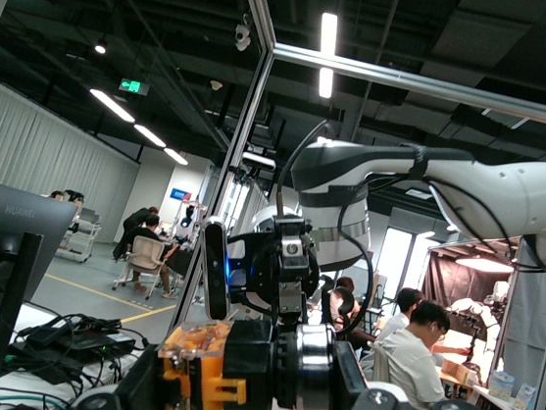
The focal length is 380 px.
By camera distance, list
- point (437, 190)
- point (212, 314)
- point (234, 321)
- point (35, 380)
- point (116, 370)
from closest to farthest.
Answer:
point (234, 321)
point (212, 314)
point (437, 190)
point (35, 380)
point (116, 370)

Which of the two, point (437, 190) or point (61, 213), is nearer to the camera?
point (437, 190)

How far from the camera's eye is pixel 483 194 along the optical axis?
0.492 meters

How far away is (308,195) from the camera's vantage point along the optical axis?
0.474 m

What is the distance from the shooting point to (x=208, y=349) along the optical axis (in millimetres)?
138

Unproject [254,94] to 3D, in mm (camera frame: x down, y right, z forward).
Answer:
(-386, -65, 1342)

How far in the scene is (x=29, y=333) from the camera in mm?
1047

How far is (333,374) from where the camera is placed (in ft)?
0.455

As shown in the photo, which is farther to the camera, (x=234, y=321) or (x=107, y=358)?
(x=107, y=358)

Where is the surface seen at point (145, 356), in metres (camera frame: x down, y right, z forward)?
(0.057, -0.048, 0.142)

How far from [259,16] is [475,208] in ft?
3.377

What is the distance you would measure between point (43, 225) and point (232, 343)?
106.1 cm

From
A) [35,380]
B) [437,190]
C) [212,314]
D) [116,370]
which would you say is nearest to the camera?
[212,314]

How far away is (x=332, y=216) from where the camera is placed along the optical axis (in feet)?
1.526

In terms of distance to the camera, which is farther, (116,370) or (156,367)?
(116,370)

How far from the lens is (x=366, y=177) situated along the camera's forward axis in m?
0.468

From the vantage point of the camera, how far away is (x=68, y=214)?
1118 millimetres

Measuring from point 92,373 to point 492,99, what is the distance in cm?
157.0

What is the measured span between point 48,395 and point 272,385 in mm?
916

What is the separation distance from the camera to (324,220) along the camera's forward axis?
1.533 feet

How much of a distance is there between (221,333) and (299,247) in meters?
0.173

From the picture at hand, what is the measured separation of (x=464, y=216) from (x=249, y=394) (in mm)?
468

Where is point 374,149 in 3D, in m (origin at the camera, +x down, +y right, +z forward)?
(-0.067, 0.124, 0.464)
